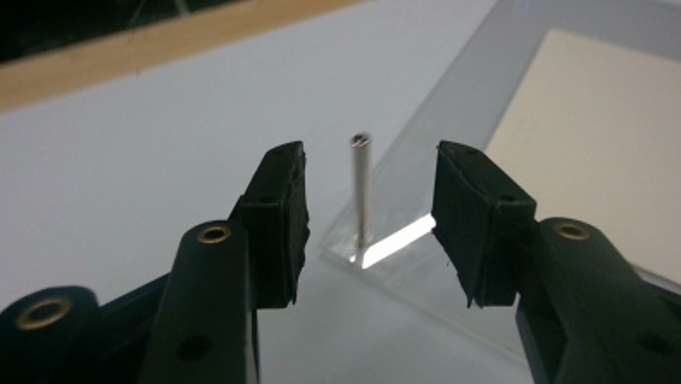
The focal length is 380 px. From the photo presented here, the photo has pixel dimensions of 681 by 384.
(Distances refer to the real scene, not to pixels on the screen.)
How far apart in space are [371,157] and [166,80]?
0.160 metres

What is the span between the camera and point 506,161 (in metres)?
0.209

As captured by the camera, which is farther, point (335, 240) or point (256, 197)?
point (335, 240)

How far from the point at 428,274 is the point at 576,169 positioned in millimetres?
110

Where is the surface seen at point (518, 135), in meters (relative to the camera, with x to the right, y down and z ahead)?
(0.106, -0.034, 0.221)

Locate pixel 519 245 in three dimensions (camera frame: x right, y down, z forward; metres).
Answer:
(0.039, 0.012, 0.080)

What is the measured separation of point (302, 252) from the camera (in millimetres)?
100

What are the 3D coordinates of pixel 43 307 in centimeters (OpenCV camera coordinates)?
(-4.9, 1.9, 6.2)

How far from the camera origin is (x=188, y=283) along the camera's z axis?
0.064 meters

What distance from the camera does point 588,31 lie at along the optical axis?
0.949ft

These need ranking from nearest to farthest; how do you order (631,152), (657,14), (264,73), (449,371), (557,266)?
1. (557,266)
2. (449,371)
3. (631,152)
4. (264,73)
5. (657,14)

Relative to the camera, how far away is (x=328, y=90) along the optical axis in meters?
0.251

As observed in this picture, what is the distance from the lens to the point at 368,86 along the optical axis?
0.829 feet

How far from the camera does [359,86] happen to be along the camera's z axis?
9.96 inches

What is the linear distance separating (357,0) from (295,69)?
14.7cm

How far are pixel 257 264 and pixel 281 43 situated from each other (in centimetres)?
24.2

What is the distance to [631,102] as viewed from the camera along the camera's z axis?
23.7cm

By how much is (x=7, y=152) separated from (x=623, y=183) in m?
0.349

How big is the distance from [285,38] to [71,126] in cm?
15.8

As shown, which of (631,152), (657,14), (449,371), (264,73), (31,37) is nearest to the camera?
(449,371)

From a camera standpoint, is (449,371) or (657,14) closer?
(449,371)

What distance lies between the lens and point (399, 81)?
25.5 cm

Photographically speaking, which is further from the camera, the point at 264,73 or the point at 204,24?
the point at 204,24
